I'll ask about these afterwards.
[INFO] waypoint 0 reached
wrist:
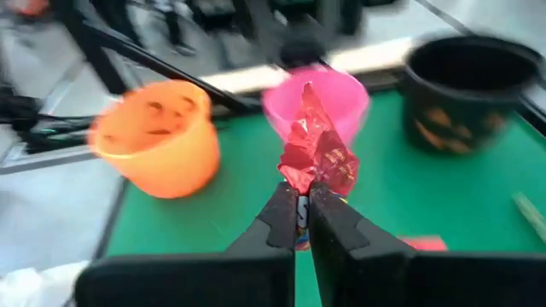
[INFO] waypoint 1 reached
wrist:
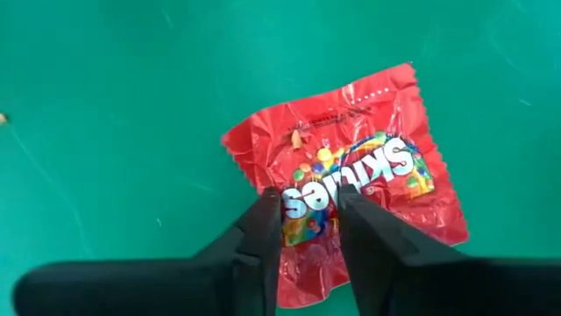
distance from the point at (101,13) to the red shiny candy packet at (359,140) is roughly 4.5 in
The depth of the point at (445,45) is 4.5 in.
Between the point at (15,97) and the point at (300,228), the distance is 4.7 in.
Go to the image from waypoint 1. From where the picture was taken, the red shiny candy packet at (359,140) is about 4.2 in away.
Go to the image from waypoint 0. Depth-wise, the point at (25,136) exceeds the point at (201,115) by 7.2 in.
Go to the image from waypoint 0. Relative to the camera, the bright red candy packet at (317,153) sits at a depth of 4.6 in.
